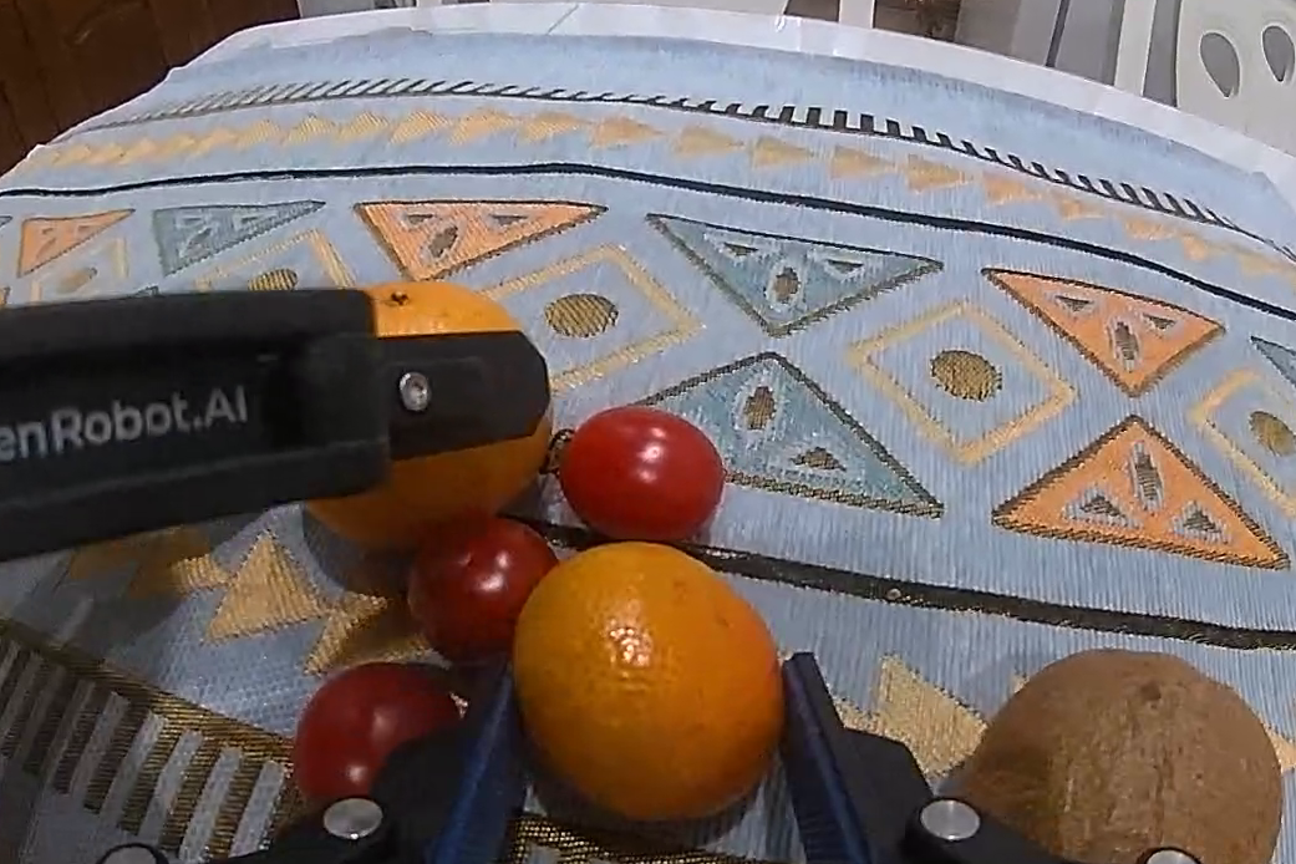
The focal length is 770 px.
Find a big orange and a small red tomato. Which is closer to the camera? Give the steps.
Big orange: pixel (649, 687), depth ≈ 10.0 cm
Small red tomato: pixel (643, 474), depth ≈ 14.2 cm
Compare the depths: 10.0 < 14.2
Closer: big orange
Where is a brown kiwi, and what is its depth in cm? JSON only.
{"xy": [1119, 755], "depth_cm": 8.5}
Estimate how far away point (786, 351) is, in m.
0.188
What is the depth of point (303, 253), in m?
0.219
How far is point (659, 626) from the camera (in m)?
0.105
